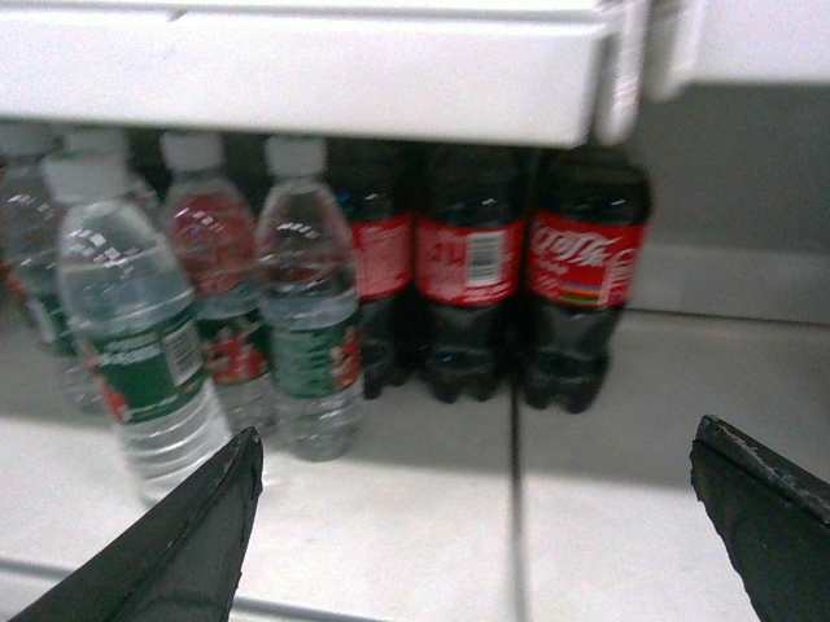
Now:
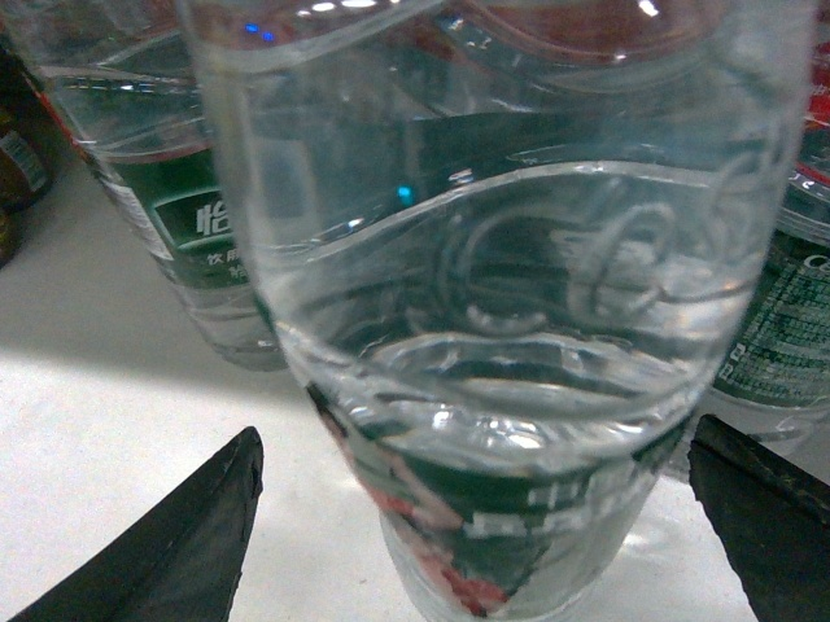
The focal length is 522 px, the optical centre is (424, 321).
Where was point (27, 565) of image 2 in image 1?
out of view
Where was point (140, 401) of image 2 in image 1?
[15, 433]
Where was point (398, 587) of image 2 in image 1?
[139, 511]
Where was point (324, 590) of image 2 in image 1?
[98, 514]
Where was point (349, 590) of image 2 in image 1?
[111, 513]
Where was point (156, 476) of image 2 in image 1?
[14, 468]
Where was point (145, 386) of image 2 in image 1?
[20, 426]
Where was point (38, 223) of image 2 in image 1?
out of view
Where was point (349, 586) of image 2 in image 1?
[112, 512]
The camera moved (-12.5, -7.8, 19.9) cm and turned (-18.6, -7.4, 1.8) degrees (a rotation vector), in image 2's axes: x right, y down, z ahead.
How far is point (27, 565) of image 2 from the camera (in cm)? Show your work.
Match in image 1: out of view, so can't triangulate
Estimated depth ≈ 19.1 cm
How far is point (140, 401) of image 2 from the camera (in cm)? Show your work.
Match in image 1: (15, 433)
Lens distortion: small
Without the rotation = (15, 433) rotated by (18.6, 7.4, -1.8) degrees = (121, 270)
Shift in y = 270 - 401 = -131 px
Pixels from centre = 270 - 321 = -51 px
Depth = (focal length · move down - pixels from centre · move ahead) / shift = (522 · (-7.8) - (-51) · 19.9) / (-131) = (-4071.6 - (-1014.9)) / (-131) = -3056.7 / (-131) = 23.3 cm
